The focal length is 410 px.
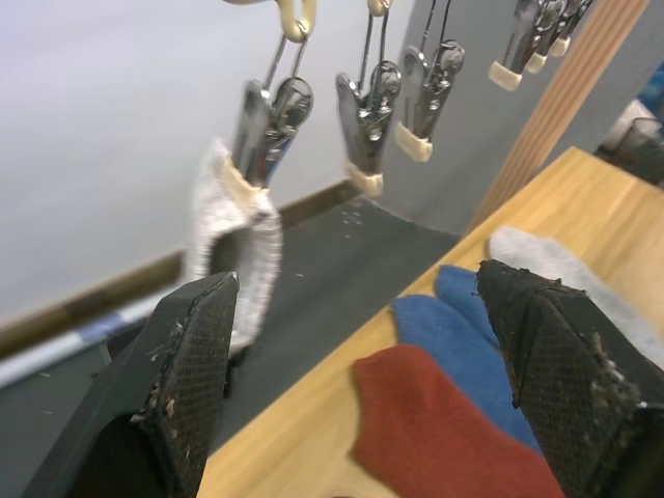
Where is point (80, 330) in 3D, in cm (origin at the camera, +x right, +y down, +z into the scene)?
(-58.5, 19.6, 95.2)

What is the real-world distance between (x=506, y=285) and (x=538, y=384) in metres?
0.02

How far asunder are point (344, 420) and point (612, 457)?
23.8 cm

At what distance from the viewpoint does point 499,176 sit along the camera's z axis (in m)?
0.61

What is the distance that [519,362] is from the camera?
8.3 centimetres

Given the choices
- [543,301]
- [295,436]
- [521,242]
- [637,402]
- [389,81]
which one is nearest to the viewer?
[637,402]

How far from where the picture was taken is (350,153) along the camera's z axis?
7.39 inches

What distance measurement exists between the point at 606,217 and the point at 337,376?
15.92 inches

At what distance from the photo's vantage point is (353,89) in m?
0.17

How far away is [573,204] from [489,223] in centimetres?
14.3

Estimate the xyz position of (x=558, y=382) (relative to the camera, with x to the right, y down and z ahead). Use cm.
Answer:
(4.1, 2.4, 7.1)

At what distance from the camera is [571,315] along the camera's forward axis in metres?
0.07

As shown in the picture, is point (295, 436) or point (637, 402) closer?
point (637, 402)

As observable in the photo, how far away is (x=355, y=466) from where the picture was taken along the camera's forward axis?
0.854 feet

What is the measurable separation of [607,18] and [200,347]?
1.829ft

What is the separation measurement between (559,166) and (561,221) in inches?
5.50

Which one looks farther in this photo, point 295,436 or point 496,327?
point 295,436

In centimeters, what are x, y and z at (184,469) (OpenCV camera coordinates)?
(-2.4, 3.7, 6.7)

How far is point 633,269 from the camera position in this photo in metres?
0.43

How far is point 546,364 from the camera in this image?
0.07 meters

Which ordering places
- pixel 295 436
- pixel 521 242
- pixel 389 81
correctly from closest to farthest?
pixel 389 81
pixel 295 436
pixel 521 242

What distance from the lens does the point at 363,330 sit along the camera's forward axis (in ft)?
1.08

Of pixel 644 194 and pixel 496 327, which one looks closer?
pixel 496 327
